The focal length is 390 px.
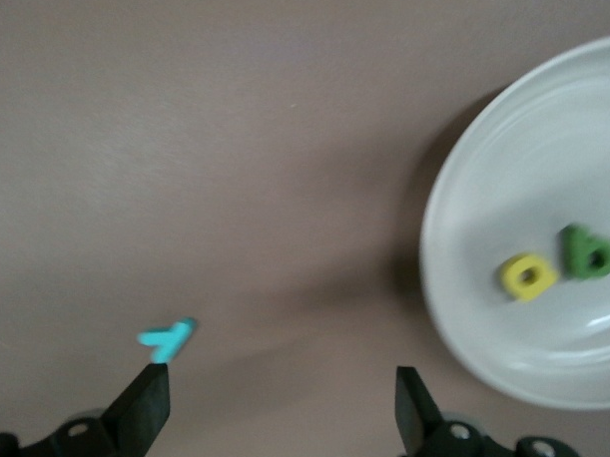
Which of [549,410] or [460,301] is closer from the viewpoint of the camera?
[460,301]

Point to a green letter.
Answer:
(588,253)

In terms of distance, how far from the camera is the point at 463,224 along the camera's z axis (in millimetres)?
216

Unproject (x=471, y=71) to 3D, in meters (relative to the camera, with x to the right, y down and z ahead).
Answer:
(0.089, -0.084, 0.204)

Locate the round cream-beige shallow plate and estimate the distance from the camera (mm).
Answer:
(457,293), 221 mm

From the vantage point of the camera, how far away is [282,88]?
0.694 feet

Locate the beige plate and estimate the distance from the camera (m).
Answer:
(457, 213), 0.213 m

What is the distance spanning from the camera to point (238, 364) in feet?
0.821

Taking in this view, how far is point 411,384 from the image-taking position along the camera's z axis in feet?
0.422

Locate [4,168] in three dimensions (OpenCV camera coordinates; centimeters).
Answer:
(-17.8, -3.6, 22.9)

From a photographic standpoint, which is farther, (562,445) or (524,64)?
(524,64)

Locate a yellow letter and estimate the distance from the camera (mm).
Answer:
[527,276], 221 mm

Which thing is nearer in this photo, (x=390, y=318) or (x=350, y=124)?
(x=350, y=124)

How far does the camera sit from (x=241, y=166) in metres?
0.222

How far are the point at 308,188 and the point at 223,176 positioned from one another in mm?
50

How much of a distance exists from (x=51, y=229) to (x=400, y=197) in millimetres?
211

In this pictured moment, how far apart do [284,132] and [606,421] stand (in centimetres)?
27.8

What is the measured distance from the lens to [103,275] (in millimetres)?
241

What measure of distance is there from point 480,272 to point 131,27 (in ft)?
0.780

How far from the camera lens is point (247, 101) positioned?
214mm

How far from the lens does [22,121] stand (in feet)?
0.731
